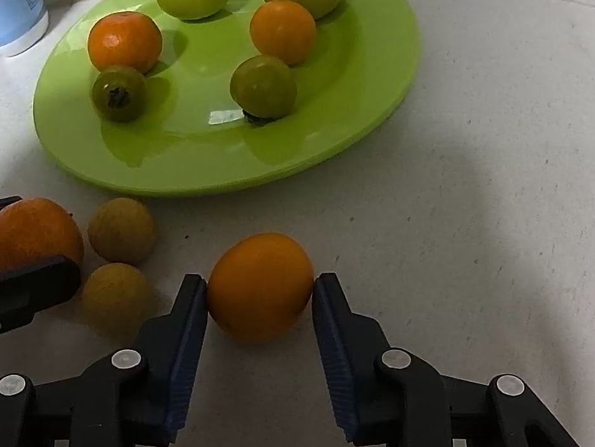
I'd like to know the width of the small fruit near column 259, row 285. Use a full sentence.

The small fruit near column 259, row 285 is approximately 0.035 metres in width.

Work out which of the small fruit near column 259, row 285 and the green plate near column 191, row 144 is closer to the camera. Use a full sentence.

Between the small fruit near column 259, row 285 and the green plate near column 191, row 144, the one that comes first in depth is the small fruit.

